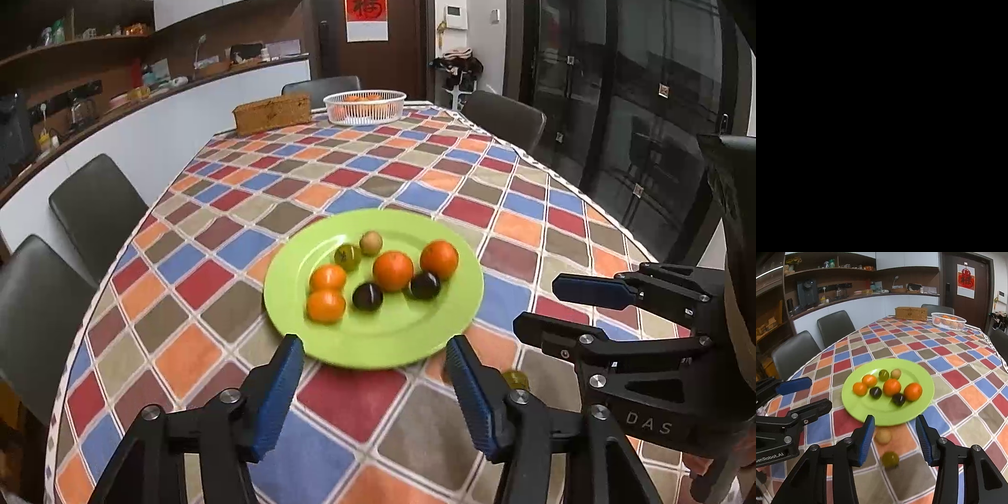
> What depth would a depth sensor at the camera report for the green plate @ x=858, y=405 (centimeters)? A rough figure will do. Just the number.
25
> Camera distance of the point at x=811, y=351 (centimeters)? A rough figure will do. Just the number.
78
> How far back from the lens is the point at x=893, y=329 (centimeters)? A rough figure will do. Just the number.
66
